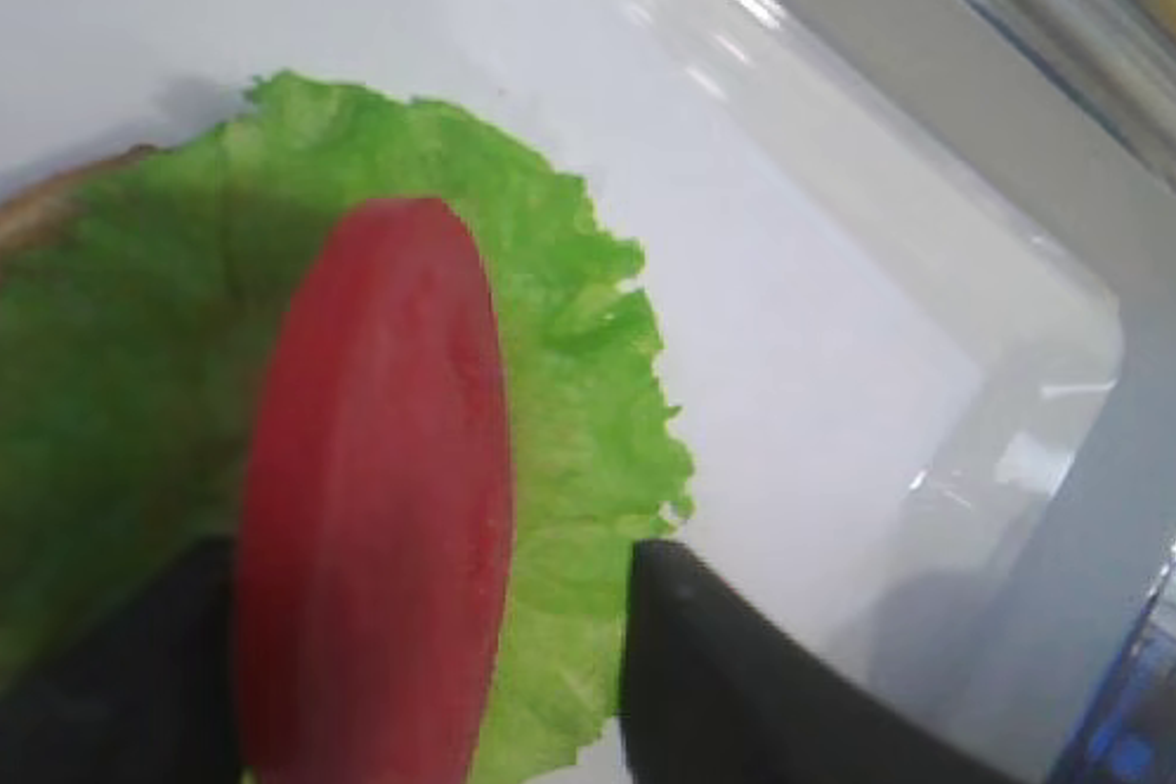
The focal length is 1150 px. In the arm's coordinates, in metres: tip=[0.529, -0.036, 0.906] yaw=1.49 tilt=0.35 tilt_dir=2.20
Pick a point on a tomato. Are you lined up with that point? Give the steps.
Tomato: at (376, 532)
Going straight down, the gripper lands at: (322, 474)
Offset right in the picture ≈ -0.009 m (as if seen from straight overhead; perspective puts the point's pixel right of the landing spot)
Offset up in the picture ≈ 0.013 m (as if seen from straight overhead; perspective puts the point's pixel below the landing spot)
Picture right, in the arm's axes = (cos(yaw), sin(yaw)) = (cos(1.49), sin(1.49)) = (0.081, 0.997)
Picture up, in the arm's axes = (-sin(yaw), cos(yaw)) = (-0.997, 0.081)
Move = offset right × picture right + offset up × picture up = -0.009 × (0.081, 0.997) + 0.013 × (-0.997, 0.081) = (-0.014, -0.008) m
New position = tip + move = (0.529, -0.036) + (-0.014, -0.008) = (0.515, -0.044) m
Length of the move = √((-0.014)² + (-0.008)²) = 0.016 m
Lined up (within 0.02 m)? 0.016 < 0.02, so yes
